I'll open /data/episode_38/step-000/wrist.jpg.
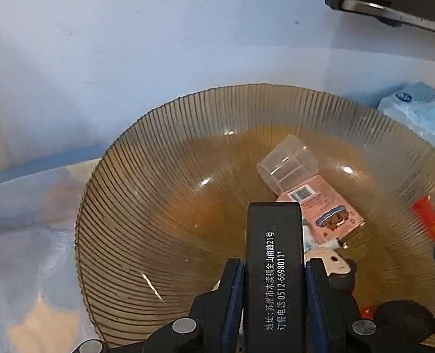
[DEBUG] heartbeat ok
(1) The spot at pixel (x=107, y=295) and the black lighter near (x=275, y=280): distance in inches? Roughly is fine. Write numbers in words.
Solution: Three inches.
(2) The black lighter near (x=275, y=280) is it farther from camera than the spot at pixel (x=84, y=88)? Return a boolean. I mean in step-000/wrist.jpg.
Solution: False
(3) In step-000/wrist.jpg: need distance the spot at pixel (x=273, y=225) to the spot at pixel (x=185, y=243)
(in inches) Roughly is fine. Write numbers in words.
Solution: Four inches.
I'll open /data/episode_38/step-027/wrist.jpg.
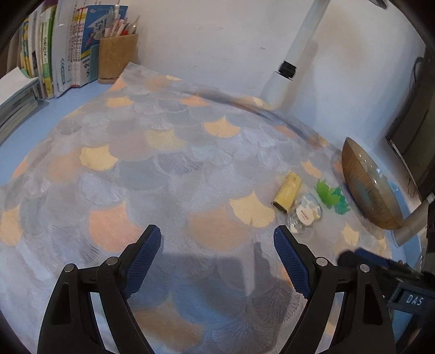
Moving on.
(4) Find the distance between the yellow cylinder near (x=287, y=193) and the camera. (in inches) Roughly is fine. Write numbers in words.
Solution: Eight inches.
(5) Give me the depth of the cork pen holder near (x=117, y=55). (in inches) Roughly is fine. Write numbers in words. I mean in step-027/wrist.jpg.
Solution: Nine inches.
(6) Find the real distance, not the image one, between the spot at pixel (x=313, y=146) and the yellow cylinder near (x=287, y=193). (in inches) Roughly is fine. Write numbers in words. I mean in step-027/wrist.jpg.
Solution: Nine inches.
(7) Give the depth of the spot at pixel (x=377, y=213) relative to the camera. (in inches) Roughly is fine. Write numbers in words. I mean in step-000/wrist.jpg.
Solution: Nine inches.
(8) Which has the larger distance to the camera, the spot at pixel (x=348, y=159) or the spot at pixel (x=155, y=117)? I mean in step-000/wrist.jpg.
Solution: The spot at pixel (x=348, y=159).
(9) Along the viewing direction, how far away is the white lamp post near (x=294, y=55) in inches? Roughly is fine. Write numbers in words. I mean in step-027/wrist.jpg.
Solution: Nine inches.
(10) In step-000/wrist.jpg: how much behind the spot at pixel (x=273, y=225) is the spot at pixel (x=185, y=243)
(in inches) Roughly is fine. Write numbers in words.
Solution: Three inches.
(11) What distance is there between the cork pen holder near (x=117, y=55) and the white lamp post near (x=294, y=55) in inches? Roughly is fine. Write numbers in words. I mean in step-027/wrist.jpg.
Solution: Fourteen inches.
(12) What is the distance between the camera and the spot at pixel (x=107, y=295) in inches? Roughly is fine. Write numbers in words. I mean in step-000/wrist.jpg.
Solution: Five inches.
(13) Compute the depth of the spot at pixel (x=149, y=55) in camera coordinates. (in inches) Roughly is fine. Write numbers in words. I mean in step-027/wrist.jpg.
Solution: Twelve inches.
